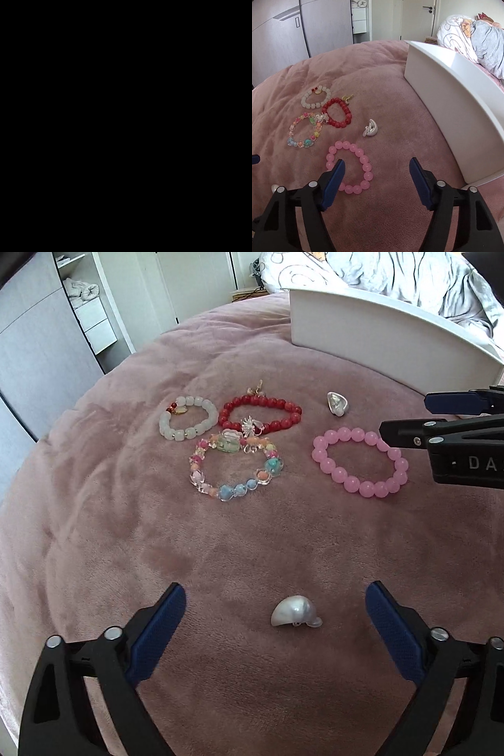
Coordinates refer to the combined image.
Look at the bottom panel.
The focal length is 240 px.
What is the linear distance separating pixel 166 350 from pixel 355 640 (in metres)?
0.435

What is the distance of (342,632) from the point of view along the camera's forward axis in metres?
0.110

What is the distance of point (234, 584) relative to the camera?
132mm

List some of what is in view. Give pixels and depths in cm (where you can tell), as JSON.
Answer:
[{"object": "red bead bracelet", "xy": [260, 415]}, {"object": "silver shell earring", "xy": [296, 613], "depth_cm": 11.5}, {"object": "pink blanket", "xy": [123, 546], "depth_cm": 15.5}, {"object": "white bead bracelet", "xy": [187, 417]}, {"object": "multicoloured bracelet", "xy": [235, 464]}, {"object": "pink bead bracelet", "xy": [360, 462]}]

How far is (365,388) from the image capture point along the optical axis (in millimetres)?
216

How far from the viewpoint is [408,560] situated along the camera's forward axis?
122mm

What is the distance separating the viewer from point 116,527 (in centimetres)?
16.4

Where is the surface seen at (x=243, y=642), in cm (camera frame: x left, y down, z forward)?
(0.6, 7.3, 11.1)

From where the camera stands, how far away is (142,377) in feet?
0.939

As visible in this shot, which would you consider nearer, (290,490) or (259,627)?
(259,627)

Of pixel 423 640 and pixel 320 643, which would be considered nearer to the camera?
pixel 423 640

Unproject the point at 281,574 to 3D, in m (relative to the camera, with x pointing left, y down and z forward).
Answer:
(-0.017, 0.041, 0.132)

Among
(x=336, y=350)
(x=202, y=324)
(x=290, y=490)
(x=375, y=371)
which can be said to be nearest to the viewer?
(x=290, y=490)

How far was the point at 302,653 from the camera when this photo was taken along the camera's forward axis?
0.346ft

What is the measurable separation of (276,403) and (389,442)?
0.386 feet

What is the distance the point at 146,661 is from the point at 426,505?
0.622 feet

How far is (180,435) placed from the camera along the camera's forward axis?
0.661 feet

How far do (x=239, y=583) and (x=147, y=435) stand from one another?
0.572 ft
